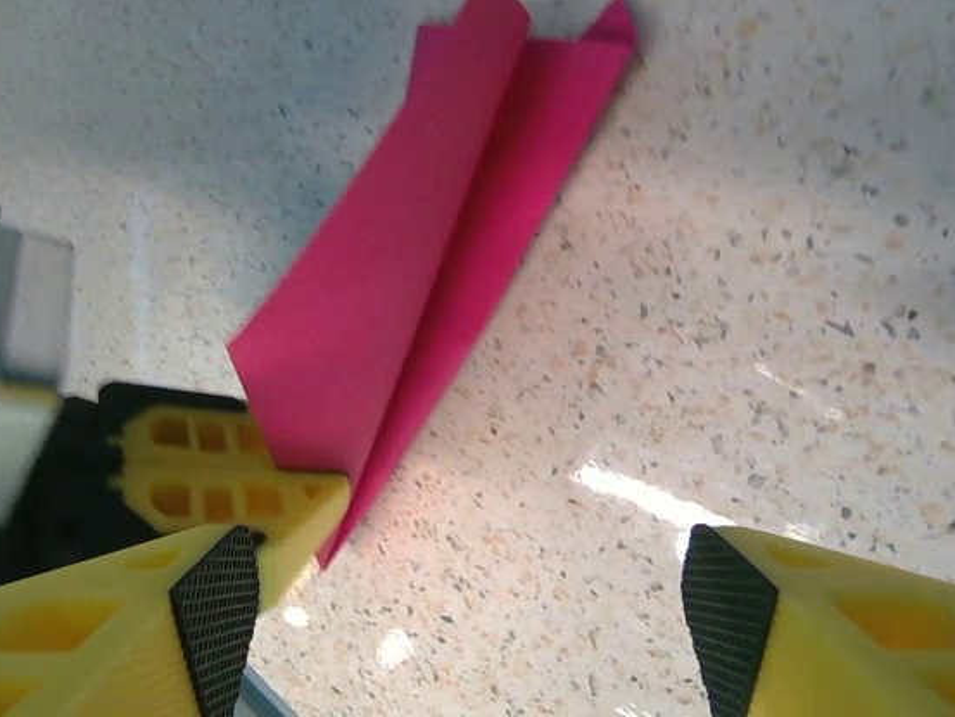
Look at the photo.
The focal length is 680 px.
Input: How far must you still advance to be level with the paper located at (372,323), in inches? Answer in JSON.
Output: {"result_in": 2.8}
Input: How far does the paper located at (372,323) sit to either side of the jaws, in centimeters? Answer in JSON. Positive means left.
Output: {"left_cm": 2.2}
